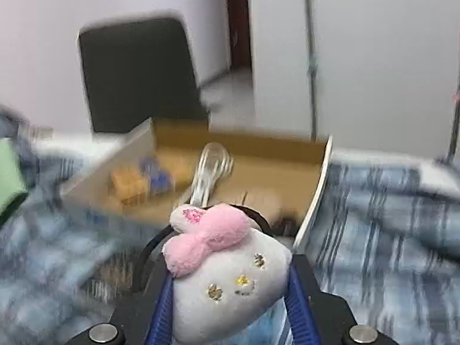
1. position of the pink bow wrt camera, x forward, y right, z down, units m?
(0.107, -0.001, 0.017)
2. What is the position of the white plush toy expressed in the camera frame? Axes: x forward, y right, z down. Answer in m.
(0.103, 0.001, 0.029)
